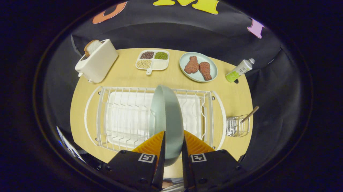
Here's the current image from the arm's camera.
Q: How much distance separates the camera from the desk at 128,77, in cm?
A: 35.3 cm.
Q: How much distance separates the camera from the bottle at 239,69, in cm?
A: 30.4 cm.
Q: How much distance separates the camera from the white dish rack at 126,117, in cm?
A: 28.7 cm.
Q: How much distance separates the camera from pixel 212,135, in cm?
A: 24.9 cm.
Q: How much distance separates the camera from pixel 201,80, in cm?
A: 39.2 cm.
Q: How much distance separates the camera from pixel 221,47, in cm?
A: 43.5 cm.
